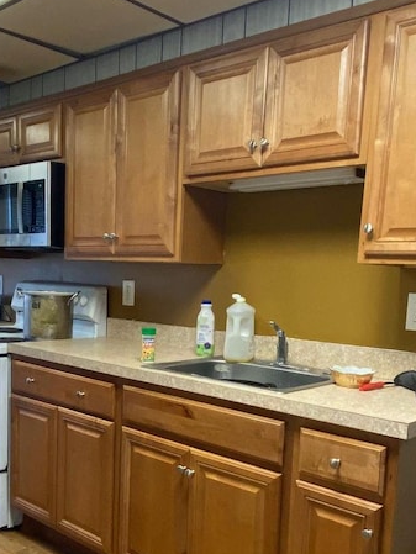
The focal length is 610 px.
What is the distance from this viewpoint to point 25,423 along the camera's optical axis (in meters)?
2.68

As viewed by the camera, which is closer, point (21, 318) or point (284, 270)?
point (284, 270)

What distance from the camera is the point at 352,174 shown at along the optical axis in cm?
227

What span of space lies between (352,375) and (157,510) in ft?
2.77

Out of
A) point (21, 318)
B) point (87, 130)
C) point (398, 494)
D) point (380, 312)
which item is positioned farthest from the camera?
point (21, 318)

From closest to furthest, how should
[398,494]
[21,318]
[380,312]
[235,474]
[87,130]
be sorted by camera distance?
[398,494] < [235,474] < [380,312] < [87,130] < [21,318]

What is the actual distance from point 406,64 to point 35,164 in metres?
1.83

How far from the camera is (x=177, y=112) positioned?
2.60m

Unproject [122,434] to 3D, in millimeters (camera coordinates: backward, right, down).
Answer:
(-2267, -325, 605)

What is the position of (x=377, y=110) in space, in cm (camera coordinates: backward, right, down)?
(-205, 52, -51)

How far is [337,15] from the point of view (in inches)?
85.1

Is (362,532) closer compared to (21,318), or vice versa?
(362,532)

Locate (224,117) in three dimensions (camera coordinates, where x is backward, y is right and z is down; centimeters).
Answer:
(-243, 5, -59)

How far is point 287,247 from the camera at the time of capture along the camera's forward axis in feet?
8.40

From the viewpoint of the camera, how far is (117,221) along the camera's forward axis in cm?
282

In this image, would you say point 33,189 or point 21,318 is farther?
point 21,318

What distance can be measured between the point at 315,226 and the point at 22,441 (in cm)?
159

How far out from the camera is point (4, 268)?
3987 millimetres

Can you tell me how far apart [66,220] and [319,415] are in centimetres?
183

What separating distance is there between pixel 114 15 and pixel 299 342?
150cm

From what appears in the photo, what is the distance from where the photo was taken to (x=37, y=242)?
3.07 m

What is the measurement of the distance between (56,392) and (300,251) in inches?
46.1

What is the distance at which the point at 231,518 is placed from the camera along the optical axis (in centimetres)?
192
